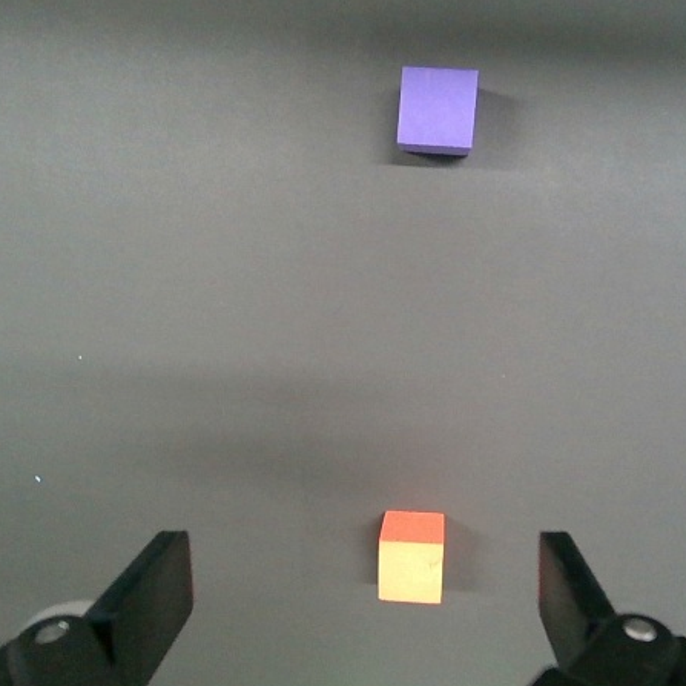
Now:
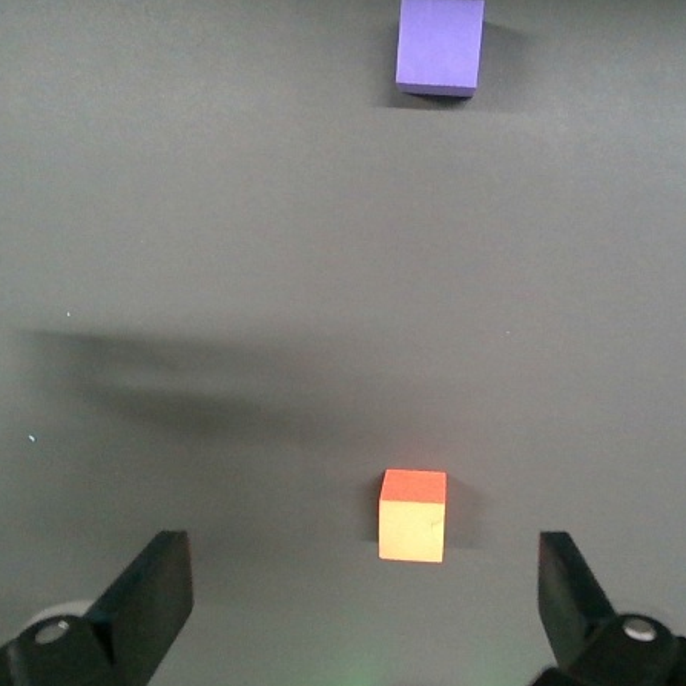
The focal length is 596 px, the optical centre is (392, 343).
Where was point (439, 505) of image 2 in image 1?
[438, 546]
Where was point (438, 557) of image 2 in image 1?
[437, 599]
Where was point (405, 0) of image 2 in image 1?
[406, 70]
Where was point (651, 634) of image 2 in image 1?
on the gripper
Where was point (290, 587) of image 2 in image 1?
[289, 630]
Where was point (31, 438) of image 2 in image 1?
[37, 478]
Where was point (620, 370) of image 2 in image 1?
[613, 413]
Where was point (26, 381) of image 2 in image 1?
[36, 422]
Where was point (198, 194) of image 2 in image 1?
[209, 243]
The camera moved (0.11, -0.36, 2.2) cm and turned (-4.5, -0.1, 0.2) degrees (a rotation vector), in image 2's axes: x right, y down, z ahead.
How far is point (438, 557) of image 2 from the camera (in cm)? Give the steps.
In image 1: (437, 599)
Lens distortion: small
Without the rotation = (437, 599) rotated by (4.5, 0.1, -0.2) degrees = (437, 545)
Shift in y = 545 - 557 = -12 px
Pixels from centre = 545 - 343 = 202 px
Depth = (focal length * move down - pixels from centre * move ahead) / shift = (596 * (-0.36) - 202 * 2.2) / (-12) = (-214.56 - 444.4) / (-12) = -658.96 / (-12) = 54.9 cm
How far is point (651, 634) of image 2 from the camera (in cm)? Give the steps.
In image 1: it moves with the camera, so can't triangulate
Depth by eye ~ 10.2 cm
